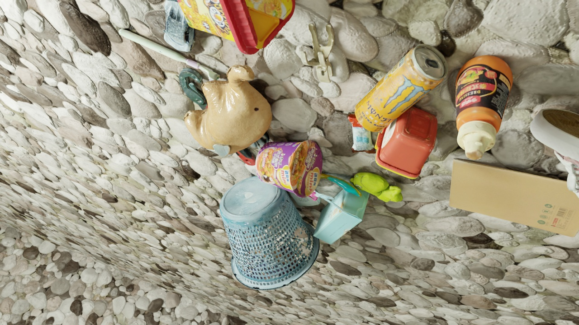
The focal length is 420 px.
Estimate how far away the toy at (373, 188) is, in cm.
81.8
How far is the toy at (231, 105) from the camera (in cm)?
73.5
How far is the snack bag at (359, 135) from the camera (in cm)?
71.5
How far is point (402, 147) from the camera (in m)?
0.601
